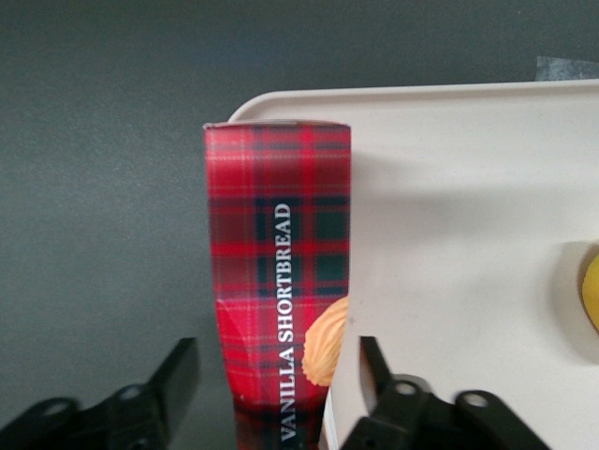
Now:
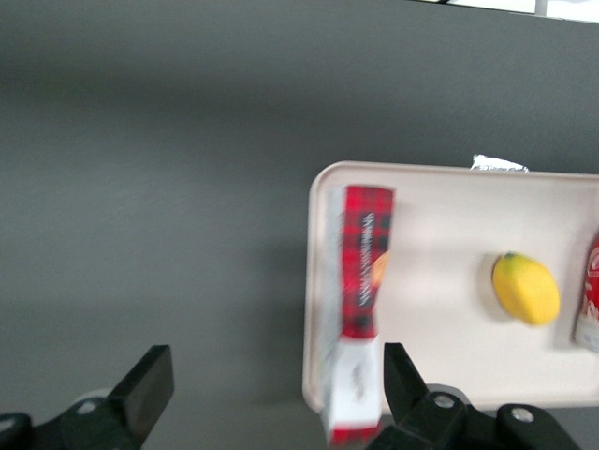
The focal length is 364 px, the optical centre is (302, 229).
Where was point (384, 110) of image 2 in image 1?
out of view
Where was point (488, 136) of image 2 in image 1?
[570, 10]
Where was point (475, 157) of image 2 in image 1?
[541, 62]
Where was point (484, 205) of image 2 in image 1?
[562, 153]
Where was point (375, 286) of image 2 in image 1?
[312, 392]
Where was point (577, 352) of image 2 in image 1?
out of view
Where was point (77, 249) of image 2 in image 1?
out of view
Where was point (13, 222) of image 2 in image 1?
out of view
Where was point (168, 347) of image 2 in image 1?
on the gripper
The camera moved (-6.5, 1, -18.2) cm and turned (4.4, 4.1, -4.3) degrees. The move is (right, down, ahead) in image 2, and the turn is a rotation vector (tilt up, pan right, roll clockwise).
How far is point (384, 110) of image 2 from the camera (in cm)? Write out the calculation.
Match in image 1: out of view, so can't triangulate
Depth by eye ≈ 38.2 cm
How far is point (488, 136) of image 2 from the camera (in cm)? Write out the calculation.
Match in image 1: (570, 10)
Lens distortion: small
Corrected for the turn = (570, 10) rotated by (-4.4, -4.1, 4.3) degrees = (536, 73)
Disparity in y = 73 - 136 = -63 px
Pixels from centre = 73 - 229 = -156 px
Depth = (focal length × move down - pixels from centre × move ahead) / disparity = (364 × 1 - (-156) × (-18.2)) / (-63) = (364 - 2839.2) / (-63) = -2475.2 / (-63) = 39.3 cm
